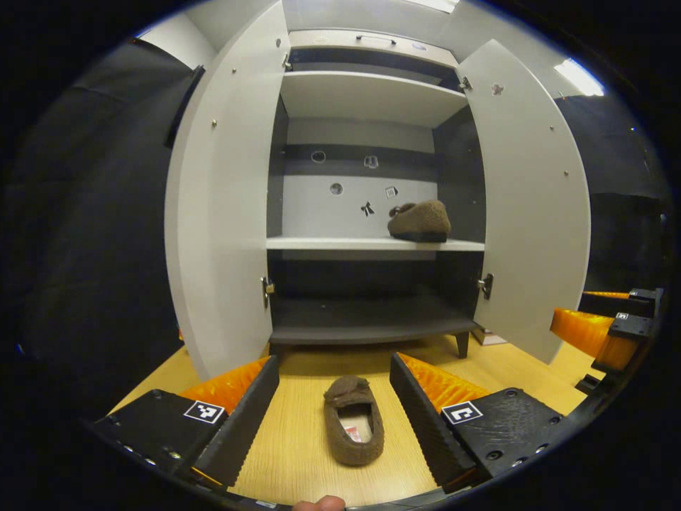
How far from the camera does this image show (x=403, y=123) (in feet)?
2.068

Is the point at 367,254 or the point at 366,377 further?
the point at 367,254

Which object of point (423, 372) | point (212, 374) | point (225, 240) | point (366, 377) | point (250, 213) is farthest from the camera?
point (366, 377)

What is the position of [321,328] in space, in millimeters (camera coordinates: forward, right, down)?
(440, -38, 168)

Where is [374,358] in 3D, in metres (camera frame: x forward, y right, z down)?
(0.498, 0.082, 0.284)

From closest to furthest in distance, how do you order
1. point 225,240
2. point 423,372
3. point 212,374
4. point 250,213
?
point 423,372, point 212,374, point 225,240, point 250,213

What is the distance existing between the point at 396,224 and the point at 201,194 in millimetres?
398

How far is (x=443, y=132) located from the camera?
1.862ft

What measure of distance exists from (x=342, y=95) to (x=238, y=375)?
0.685 m

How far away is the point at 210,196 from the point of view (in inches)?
7.47

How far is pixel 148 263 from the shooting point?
646 millimetres

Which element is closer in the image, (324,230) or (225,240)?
(225,240)

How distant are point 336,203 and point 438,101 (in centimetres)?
48.2

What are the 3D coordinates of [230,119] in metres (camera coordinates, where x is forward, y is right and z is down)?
(0.195, -0.128, -0.179)

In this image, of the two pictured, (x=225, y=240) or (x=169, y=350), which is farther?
(x=169, y=350)

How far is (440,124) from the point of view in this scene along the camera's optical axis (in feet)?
1.890

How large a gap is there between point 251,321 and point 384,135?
712 millimetres

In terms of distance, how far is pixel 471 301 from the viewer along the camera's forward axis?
0.471 metres

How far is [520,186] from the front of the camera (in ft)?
0.990

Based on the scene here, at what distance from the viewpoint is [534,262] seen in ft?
0.923

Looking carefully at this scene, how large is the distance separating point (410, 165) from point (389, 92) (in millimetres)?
295

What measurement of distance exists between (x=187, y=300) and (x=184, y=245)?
52mm

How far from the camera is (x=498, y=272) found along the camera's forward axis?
0.382m
